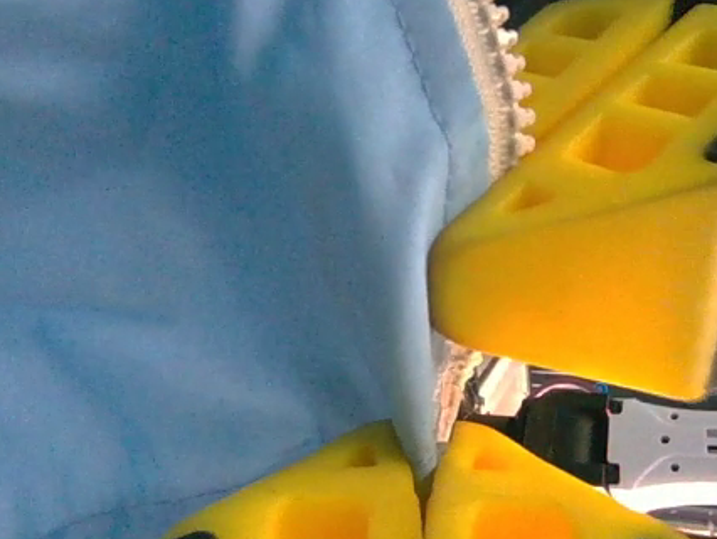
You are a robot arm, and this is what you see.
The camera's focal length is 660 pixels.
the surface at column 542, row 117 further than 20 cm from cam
No
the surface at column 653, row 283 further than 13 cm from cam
No
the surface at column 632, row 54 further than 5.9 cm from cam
Yes
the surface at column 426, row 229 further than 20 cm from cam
No
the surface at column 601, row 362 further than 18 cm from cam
No
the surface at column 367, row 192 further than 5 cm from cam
Yes
